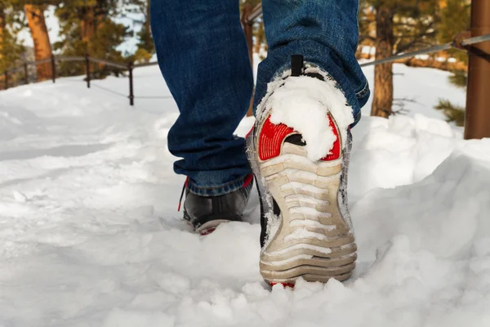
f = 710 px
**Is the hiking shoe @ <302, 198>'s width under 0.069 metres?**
No

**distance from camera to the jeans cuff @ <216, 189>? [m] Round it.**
Depth: 1.16 metres.

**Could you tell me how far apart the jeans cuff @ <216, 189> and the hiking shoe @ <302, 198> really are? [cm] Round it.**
That's roughly 31 centimetres.

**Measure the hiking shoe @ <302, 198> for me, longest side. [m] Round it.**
I'd say 0.27 metres.

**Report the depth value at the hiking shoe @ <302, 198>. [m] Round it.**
Somewhere near 0.87 metres.

